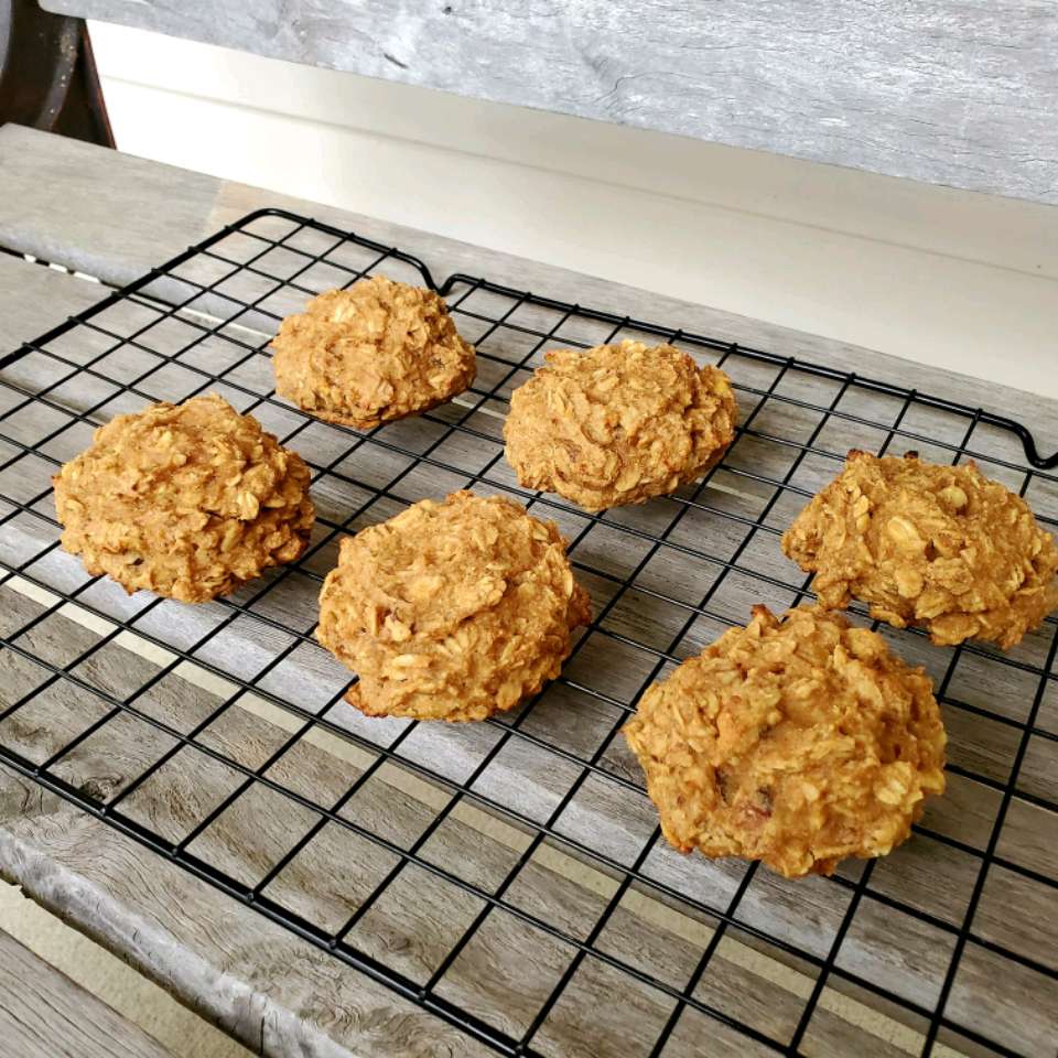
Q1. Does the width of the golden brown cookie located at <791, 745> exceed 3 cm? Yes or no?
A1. Yes.

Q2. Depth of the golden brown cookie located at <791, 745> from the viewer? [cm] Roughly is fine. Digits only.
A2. 40

